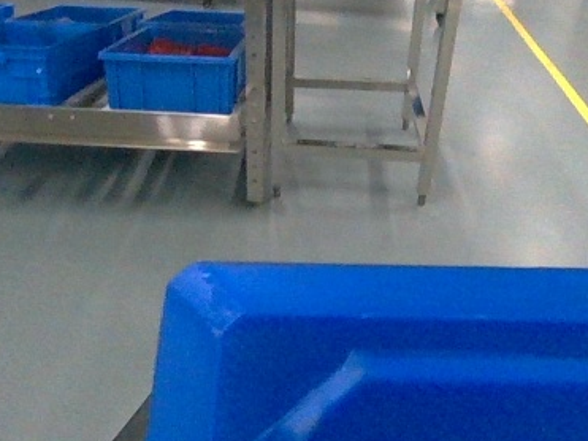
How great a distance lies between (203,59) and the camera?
1675 mm

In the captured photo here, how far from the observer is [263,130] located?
1.884 m

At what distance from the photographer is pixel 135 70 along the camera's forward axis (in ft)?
5.577

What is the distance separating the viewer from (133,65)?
1.693 m

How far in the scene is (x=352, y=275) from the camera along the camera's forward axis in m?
0.075

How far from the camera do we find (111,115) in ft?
5.661

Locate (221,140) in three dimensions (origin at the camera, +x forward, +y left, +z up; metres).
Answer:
(1.750, 0.197, 0.218)

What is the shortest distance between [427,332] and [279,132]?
1919mm

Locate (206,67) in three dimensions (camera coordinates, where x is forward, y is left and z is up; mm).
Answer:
(1684, 228, 402)

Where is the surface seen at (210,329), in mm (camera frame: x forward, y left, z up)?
(71, 9, -12)

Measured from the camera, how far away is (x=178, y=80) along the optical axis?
170.5 centimetres

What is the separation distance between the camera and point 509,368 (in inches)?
2.53

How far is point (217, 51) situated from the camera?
2035mm
